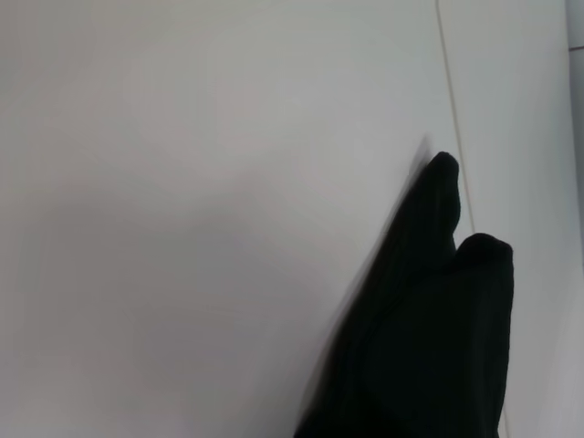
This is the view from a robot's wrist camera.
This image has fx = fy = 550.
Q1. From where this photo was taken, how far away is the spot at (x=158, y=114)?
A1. 12 centimeters

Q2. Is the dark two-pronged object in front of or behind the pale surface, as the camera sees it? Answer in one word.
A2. front

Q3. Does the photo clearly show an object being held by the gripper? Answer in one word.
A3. no

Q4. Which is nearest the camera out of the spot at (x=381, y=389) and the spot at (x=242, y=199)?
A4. the spot at (x=242, y=199)

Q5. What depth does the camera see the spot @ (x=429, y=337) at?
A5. 22 centimeters

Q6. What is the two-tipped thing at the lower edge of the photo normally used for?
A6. gripping and picking up objects

